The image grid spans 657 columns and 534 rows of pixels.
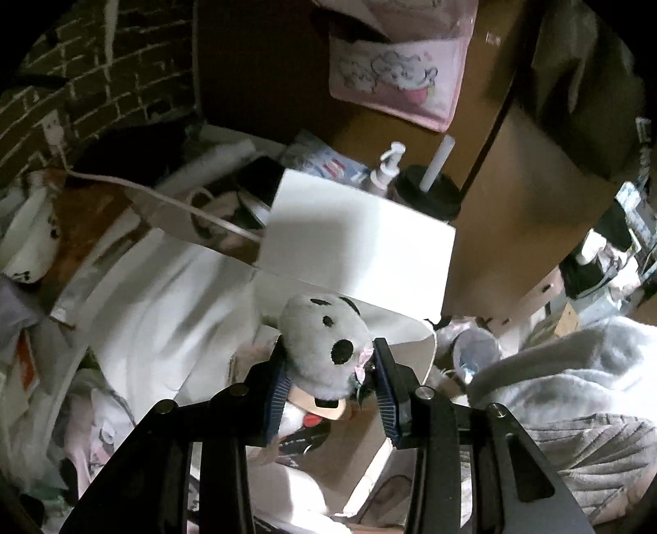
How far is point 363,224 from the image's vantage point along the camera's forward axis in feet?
0.524

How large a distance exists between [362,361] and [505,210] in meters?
0.424

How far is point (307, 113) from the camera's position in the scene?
36.5 centimetres

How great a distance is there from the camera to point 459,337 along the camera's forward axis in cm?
89.0

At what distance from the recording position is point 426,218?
15.7cm

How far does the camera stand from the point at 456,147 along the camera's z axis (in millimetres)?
297

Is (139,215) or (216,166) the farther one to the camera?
(216,166)

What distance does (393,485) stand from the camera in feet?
1.051

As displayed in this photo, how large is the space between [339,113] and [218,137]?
0.269 m

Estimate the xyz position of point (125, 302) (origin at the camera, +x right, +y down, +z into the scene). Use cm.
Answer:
(-17.8, 2.0, 16.9)

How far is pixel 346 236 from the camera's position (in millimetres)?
163

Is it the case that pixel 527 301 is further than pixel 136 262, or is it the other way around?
pixel 527 301

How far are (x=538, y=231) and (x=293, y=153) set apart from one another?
50.1 centimetres

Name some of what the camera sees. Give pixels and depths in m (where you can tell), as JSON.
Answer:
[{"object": "small white plush toy", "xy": [325, 341], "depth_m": 0.114}, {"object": "grey blanket", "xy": [575, 394]}, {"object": "open white box", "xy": [357, 242], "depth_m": 0.164}]

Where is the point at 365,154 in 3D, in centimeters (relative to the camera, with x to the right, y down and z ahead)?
(6.3, -21.1, 38.6)

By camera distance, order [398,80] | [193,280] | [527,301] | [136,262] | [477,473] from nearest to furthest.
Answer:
[477,473], [193,280], [136,262], [398,80], [527,301]

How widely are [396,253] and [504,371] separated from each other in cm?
59.5

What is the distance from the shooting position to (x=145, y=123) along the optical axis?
380 mm
